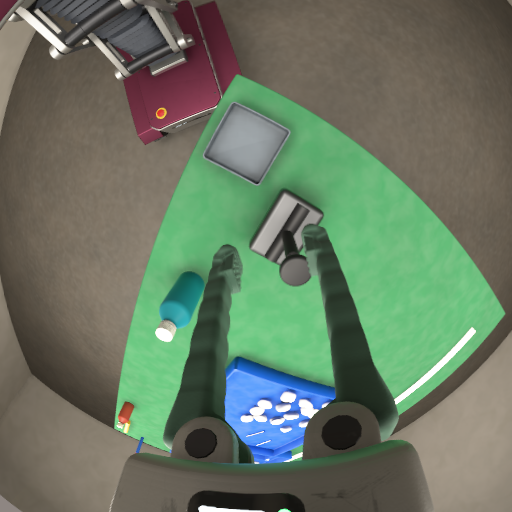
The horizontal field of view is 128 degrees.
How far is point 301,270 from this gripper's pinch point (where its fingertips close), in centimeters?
9.9

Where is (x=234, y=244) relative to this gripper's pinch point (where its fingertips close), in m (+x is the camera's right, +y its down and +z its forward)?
(-0.057, -0.020, 0.308)

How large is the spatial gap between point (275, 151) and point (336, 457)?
0.43 m

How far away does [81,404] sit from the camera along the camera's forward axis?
2.57m

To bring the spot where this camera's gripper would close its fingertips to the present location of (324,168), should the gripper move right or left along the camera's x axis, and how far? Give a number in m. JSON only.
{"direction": "right", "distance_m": 0.121}

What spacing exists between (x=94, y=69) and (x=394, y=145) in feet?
5.98

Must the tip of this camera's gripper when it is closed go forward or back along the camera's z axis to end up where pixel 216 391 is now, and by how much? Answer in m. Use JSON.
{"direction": "back", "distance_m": 0.106}

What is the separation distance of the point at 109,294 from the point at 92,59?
1654 millimetres

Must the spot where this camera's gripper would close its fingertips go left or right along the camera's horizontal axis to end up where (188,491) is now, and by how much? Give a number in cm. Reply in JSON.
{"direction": "left", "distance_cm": 2.3}

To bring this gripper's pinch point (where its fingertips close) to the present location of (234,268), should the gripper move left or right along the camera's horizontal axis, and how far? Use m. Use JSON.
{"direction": "left", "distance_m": 0.025}

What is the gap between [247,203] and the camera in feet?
1.46

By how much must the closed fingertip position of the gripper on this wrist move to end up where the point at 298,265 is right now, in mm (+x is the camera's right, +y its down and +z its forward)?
(37, 15, 85)

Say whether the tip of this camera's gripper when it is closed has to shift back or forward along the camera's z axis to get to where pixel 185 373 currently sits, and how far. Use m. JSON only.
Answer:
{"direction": "back", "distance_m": 0.101}

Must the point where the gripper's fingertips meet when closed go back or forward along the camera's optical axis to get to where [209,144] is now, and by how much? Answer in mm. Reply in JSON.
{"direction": "forward", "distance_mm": 202}

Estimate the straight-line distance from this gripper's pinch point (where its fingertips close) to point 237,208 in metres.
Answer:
0.29

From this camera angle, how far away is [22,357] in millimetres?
2211

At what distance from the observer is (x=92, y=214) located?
47.62 inches

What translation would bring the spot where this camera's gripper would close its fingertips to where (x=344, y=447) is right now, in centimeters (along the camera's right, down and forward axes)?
(0.8, 4.6, -13.8)

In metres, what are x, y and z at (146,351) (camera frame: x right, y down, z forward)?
(-0.356, 0.311, 0.646)

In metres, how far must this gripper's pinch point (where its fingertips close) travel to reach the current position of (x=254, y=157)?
0.29
